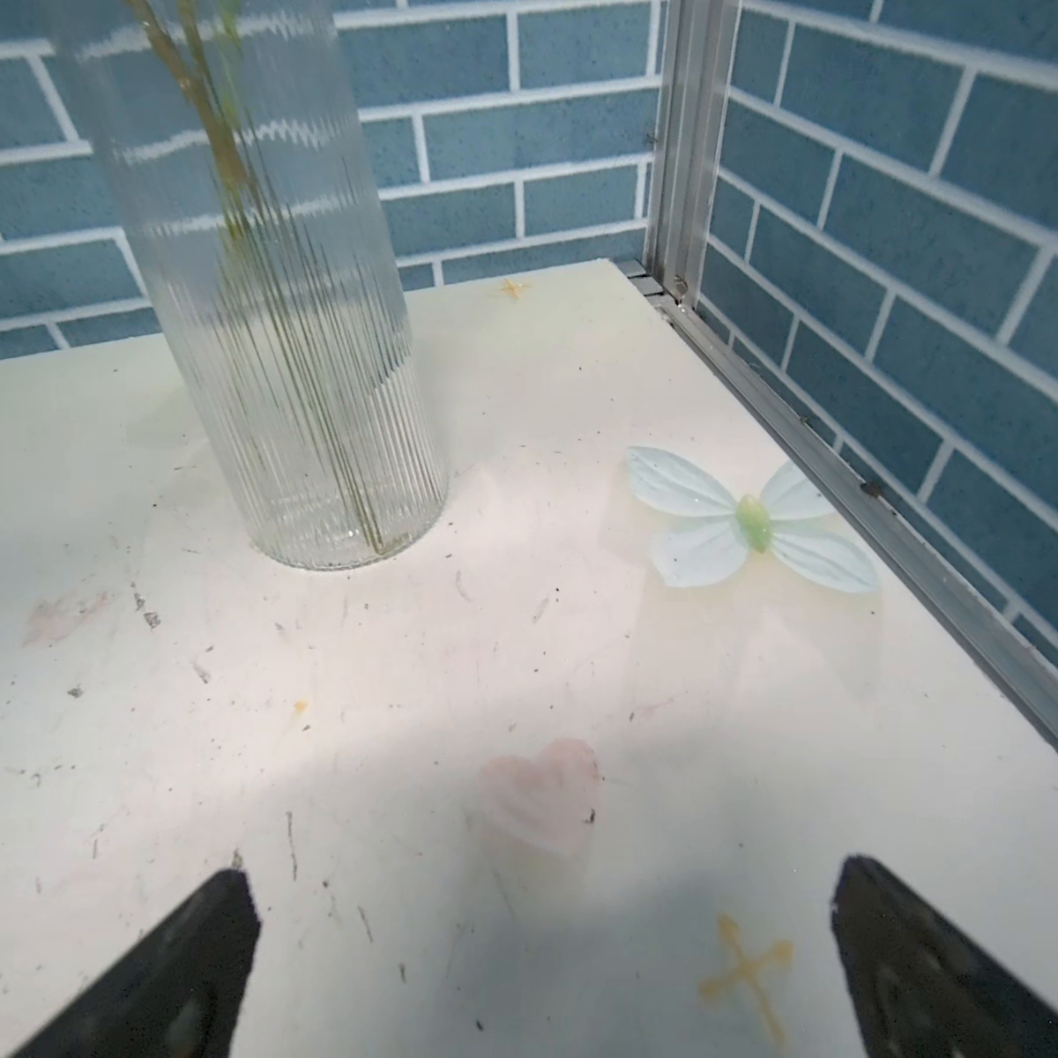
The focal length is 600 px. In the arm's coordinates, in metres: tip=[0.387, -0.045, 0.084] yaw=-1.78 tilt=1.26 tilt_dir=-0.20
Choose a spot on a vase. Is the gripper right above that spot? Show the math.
Vase: at (212, 100)
Going straight down, the gripper lands at: (541, 999)
Error right in the image ~ -0.076 m
Error up in the image ~ 0.143 m
Image right, in the arm's axes = (cos(yaw), sin(yaw)) = (cos(-1.78), sin(-1.78)) = (-0.208, -0.978)
Image up, in the arm's axes = (-sin(yaw), cos(yaw)) = (0.978, -0.208)
Move = error right * image right + error up * image up = -0.076 * (-0.208, -0.978) + 0.143 * (0.978, -0.208) = (0.156, 0.045) m
Target = tip + move = (0.387, -0.045) + (0.156, 0.045) = (0.543, 0.000) m
Distance to move = sqrt(0.156**2 + 0.045**2) = 0.162 m
Lined up (within 0.02 m)? 0.162 >= 0.02, so no
